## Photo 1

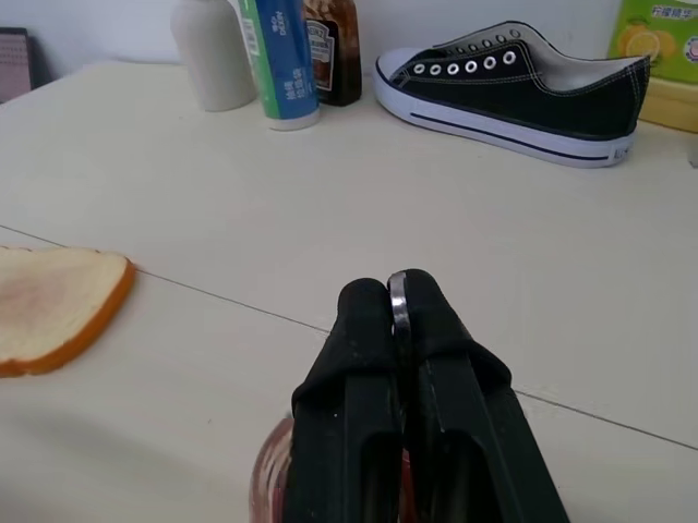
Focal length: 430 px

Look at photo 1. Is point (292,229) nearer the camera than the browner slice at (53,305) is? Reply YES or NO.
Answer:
NO
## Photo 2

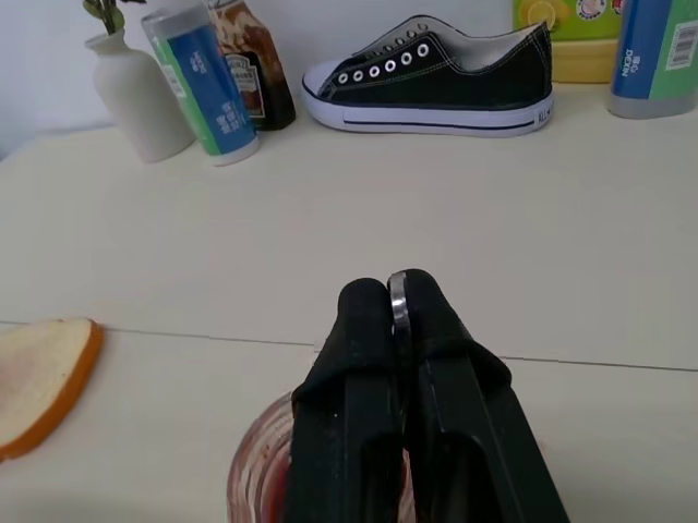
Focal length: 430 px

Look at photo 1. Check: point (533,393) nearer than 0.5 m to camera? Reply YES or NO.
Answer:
YES
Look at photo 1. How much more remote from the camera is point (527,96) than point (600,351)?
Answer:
roughly 0.142 m
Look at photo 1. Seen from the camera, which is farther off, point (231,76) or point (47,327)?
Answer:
point (231,76)
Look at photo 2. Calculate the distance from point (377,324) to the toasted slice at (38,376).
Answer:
roughly 0.281 m
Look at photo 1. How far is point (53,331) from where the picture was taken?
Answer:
roughly 0.257 m
